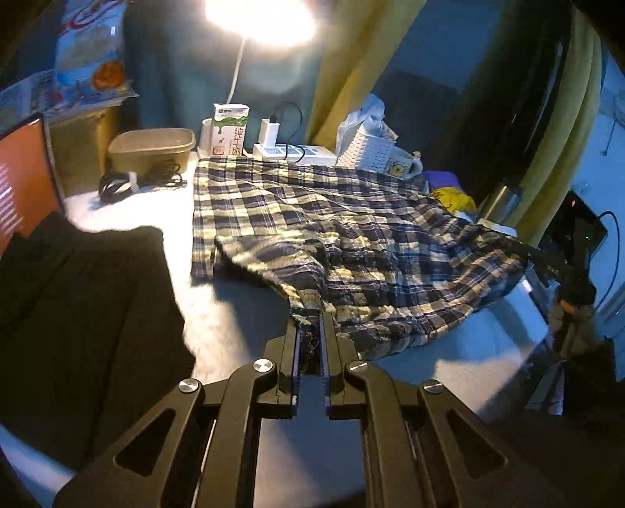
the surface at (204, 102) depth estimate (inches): 14.3
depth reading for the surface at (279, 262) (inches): 6.3
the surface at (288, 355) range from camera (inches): 3.4
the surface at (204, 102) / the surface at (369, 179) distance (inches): 14.6
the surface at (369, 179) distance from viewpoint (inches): 18.1
